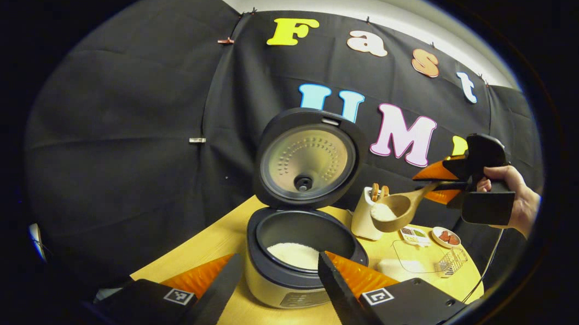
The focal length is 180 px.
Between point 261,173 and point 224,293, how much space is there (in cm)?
28.3

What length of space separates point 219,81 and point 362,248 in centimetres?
109.5

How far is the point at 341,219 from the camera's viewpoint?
2.267 ft

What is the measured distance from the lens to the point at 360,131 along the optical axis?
1.040 ft

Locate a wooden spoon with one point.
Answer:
(392,211)

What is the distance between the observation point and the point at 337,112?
0.825m

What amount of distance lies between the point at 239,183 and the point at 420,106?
1.146m

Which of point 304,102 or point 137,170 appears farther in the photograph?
point 304,102

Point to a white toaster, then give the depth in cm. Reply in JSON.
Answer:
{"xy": [365, 219], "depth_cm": 55.3}

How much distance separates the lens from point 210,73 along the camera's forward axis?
0.815 metres

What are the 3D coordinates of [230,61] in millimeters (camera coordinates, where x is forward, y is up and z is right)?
(870, 724, -351)

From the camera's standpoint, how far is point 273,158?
0.344m

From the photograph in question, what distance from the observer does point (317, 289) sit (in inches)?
7.10

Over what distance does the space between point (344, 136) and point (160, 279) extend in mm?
515

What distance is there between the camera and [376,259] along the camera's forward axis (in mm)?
436

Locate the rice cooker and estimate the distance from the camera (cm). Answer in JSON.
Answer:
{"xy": [280, 293], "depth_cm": 18.7}

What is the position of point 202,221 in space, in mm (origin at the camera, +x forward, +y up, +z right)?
(953, -419, -555)

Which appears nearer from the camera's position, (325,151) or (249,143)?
(325,151)

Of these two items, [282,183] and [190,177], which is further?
[190,177]

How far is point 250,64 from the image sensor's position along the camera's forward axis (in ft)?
2.802
